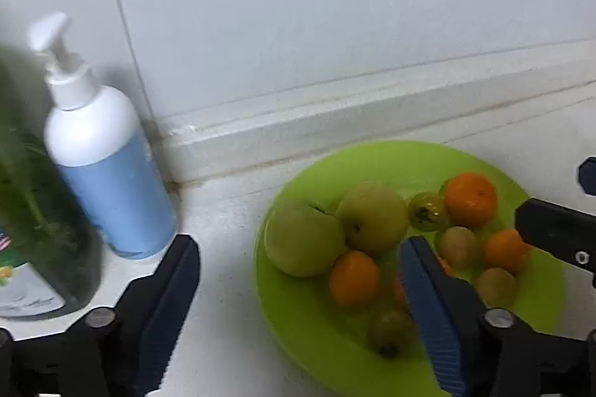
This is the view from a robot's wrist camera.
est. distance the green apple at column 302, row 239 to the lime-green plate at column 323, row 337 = 6.2 cm
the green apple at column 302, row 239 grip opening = 4.8 cm
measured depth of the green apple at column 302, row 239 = 22.6 cm
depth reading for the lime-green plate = 21.2 cm
